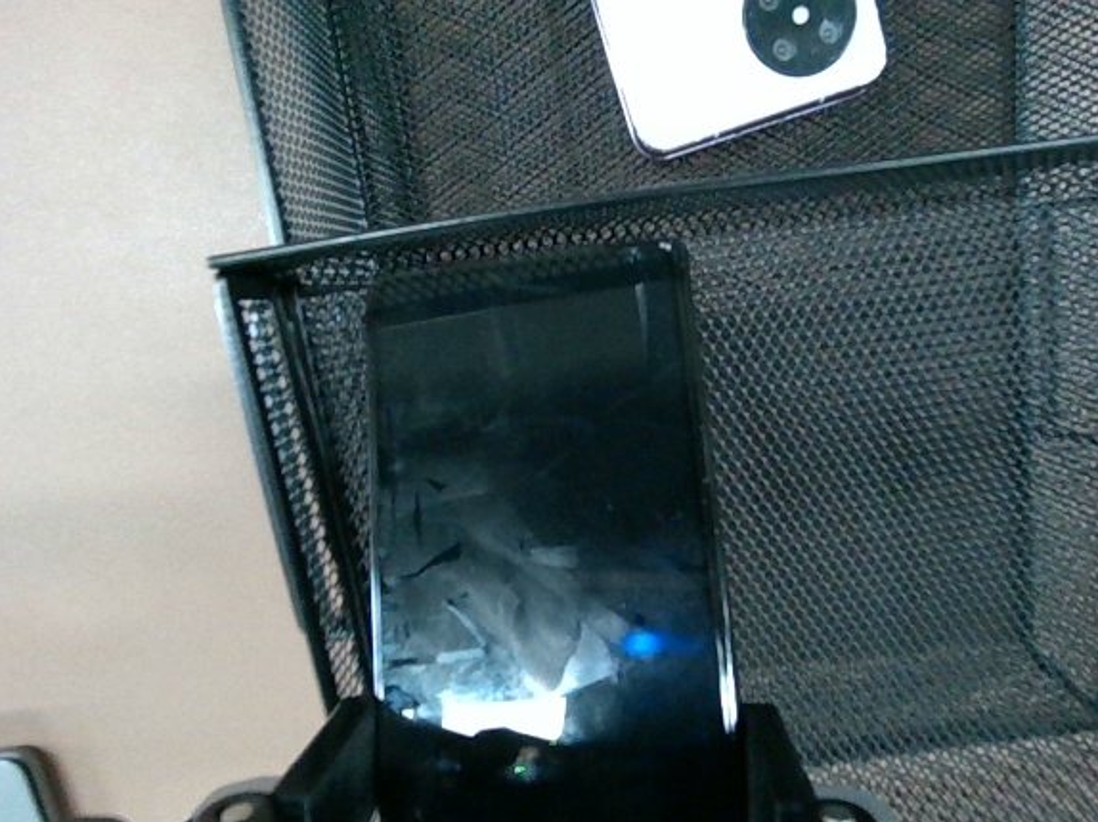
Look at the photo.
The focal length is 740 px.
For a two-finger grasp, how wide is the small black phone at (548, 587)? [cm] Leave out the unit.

7.0

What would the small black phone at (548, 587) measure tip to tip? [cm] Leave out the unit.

9.9

